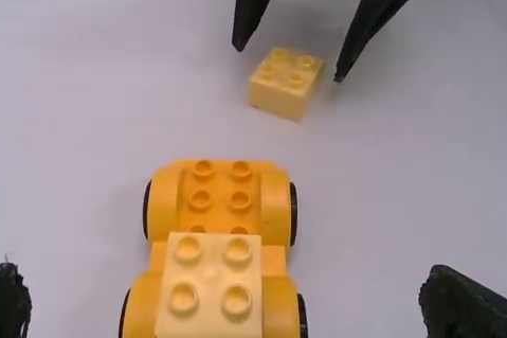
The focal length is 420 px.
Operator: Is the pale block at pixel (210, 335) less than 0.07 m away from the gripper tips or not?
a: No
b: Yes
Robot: b
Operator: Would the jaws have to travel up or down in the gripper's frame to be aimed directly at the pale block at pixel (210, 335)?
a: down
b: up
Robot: a
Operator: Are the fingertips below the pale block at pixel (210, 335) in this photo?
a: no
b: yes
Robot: a
